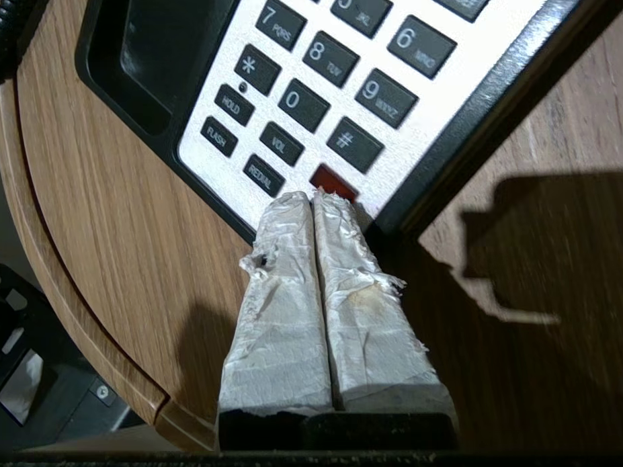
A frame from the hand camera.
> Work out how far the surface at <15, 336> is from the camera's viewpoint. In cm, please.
44 cm.
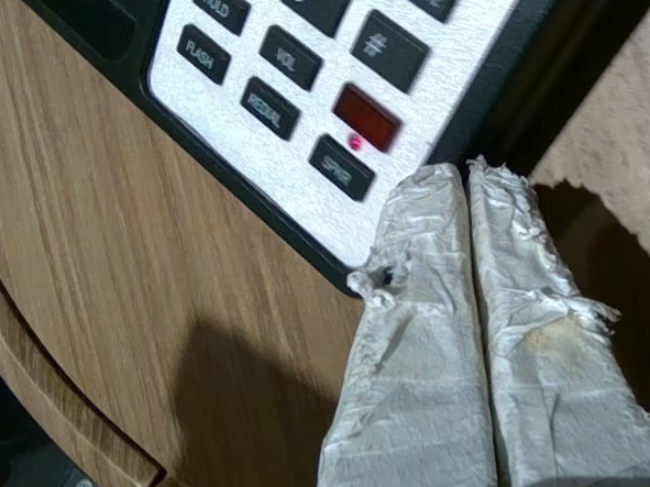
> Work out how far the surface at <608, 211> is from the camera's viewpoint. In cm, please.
15 cm.
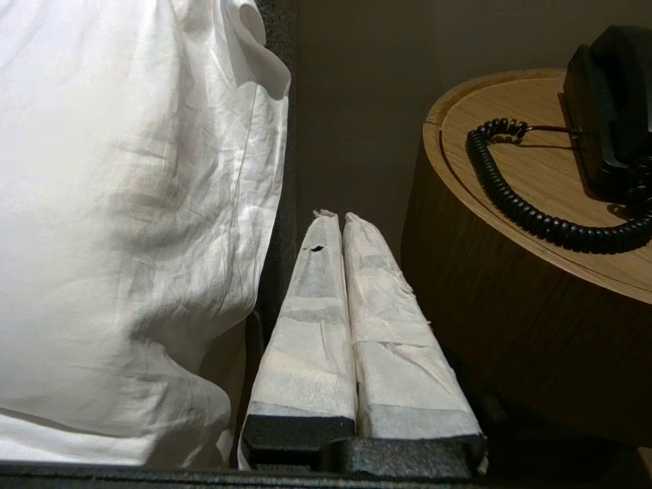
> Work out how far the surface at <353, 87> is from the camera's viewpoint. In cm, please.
69 cm.
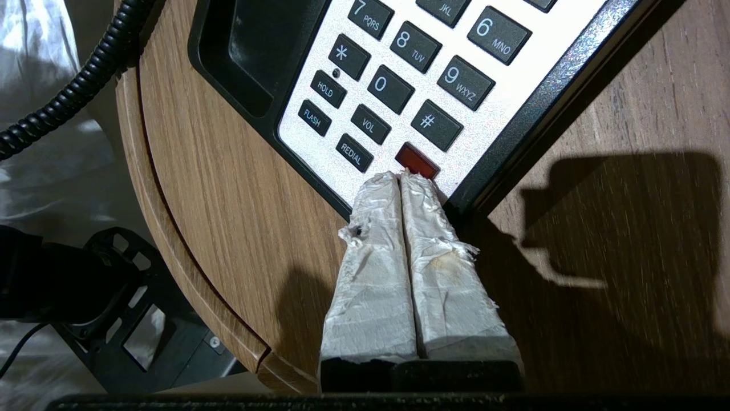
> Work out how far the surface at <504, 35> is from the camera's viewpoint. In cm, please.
10 cm.
